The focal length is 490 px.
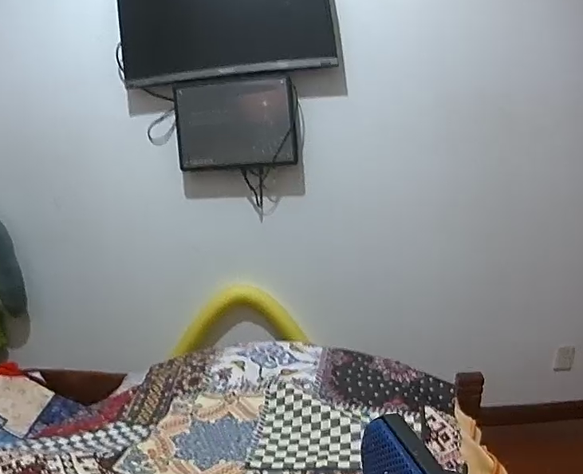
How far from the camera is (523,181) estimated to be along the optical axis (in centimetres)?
158.7

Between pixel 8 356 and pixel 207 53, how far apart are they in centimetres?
149.0

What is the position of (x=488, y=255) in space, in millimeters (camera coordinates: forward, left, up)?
(1633, -697, -49)

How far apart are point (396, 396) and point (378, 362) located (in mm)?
84

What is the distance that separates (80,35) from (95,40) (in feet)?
0.219

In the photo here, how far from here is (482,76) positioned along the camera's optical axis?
5.091 ft

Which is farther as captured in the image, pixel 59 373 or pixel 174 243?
pixel 174 243

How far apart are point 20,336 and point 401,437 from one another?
2.078 meters

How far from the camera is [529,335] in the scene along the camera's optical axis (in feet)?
5.451

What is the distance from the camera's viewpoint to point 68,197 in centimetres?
170.5

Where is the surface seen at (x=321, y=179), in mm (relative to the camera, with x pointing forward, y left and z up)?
(1640, -104, 188)

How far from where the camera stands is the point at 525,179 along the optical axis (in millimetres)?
1584

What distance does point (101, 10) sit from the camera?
1604 millimetres

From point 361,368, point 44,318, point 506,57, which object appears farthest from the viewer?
point 44,318

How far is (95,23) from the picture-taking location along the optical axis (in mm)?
1612

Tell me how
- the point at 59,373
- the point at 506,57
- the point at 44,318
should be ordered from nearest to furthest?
the point at 59,373, the point at 506,57, the point at 44,318

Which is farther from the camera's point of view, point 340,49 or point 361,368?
point 340,49

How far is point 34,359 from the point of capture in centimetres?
180.9

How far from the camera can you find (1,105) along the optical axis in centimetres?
167.5

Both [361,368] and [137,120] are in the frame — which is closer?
[361,368]

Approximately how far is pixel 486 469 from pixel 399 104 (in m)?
1.206

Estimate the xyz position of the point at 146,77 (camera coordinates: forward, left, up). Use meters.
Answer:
(1.556, 0.462, 0.547)

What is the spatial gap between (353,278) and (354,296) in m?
0.061
